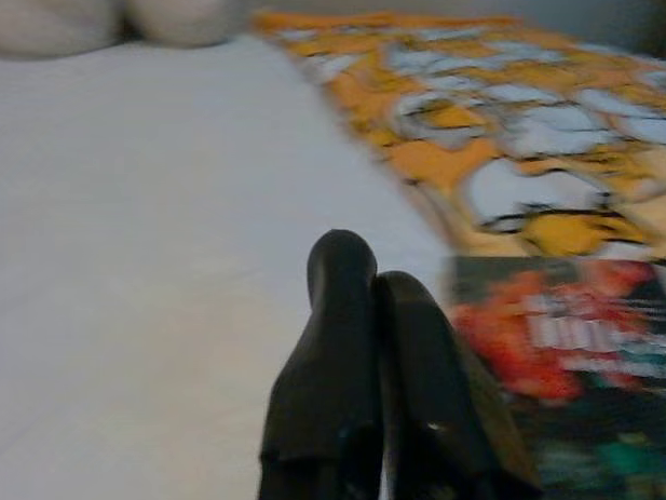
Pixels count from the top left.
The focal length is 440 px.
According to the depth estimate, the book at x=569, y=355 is 25.5 cm from the camera.
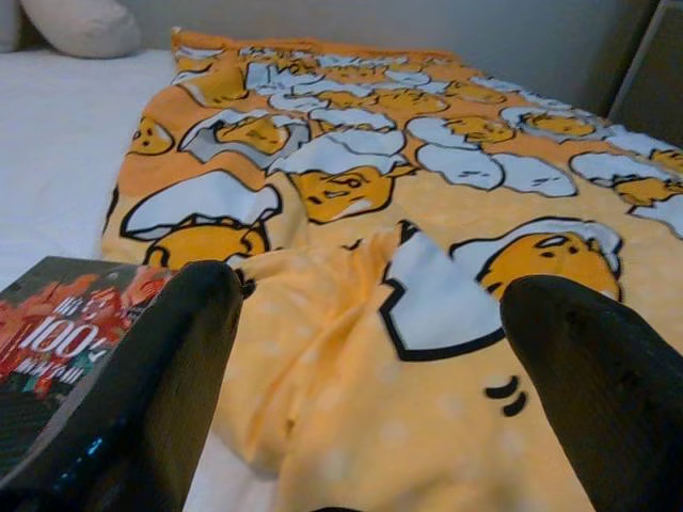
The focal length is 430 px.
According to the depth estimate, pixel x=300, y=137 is 59.1 cm from the camera.
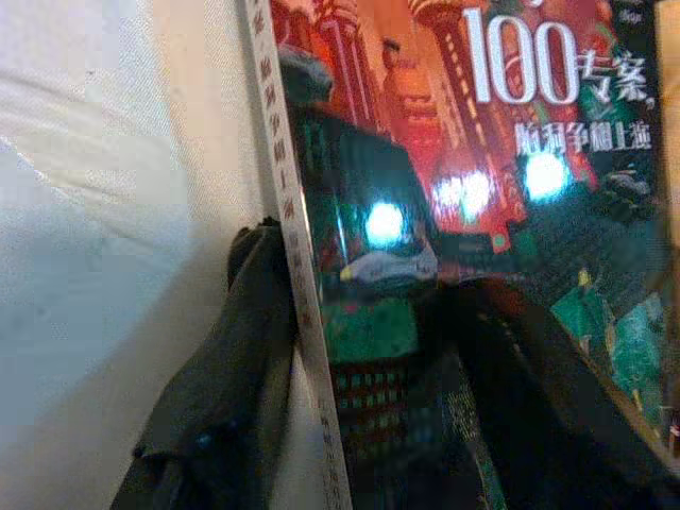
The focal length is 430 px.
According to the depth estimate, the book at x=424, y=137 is 9.4 cm from the camera.
